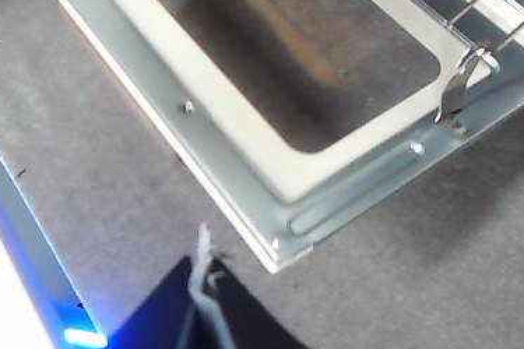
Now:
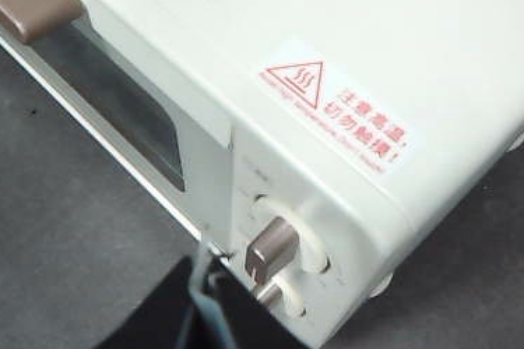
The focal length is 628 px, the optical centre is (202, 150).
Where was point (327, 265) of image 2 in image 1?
out of view
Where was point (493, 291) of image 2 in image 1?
out of view
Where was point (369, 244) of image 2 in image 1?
out of view
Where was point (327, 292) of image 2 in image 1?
out of view
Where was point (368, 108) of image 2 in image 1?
out of view
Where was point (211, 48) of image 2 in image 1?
out of view
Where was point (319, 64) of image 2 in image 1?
out of view
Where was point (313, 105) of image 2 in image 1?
out of view
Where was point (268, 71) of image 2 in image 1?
out of view
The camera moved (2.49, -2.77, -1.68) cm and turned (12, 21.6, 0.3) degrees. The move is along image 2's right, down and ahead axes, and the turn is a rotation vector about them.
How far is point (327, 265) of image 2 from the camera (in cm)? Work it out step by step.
Same point in image 1: out of view, so can't triangulate
Depth by eye ≈ 21.8 cm
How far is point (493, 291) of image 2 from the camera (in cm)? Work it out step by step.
Same point in image 1: out of view, so can't triangulate
Depth by eye ≈ 37.4 cm
